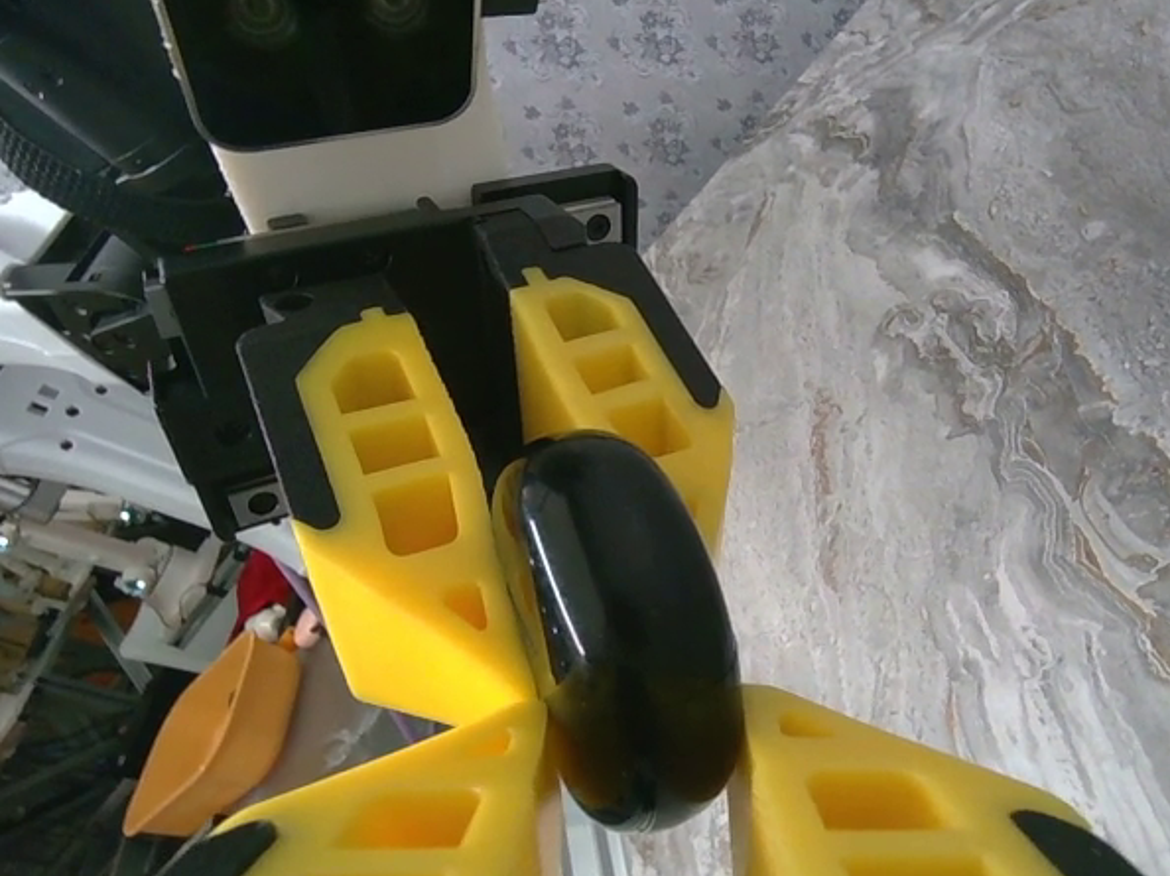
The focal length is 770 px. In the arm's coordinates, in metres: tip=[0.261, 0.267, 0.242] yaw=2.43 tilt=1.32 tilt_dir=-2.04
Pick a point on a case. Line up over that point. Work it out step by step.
Case: pixel (621, 619)
Going straight down, the gripper lands at: (642, 732)
Error right in the picture ≈ 0.015 m, after correcting for the viewing angle (in raw pixels, the point is left of the landing spot)
Error up in the picture ≈ 0.001 m
Picture right, in the arm's axes = (cos(yaw), sin(yaw)) = (cos(2.43), sin(2.43)) = (-0.757, 0.653)
Picture up, in the arm's axes = (-sin(yaw), cos(yaw)) = (-0.653, -0.757)
Move = error right · picture right + error up · picture up = 0.015 · (-0.757, 0.653) + 0.001 · (-0.653, -0.757) = (-0.012, 0.009) m
New position = tip + move = (0.261, 0.267) + (-0.012, 0.009) = (0.249, 0.276) m
Length of the move = √((-0.012)² + 0.009²) = 0.015 m
Lined up before moving (within 0.02 m)? 0.015 < 0.02, so yes
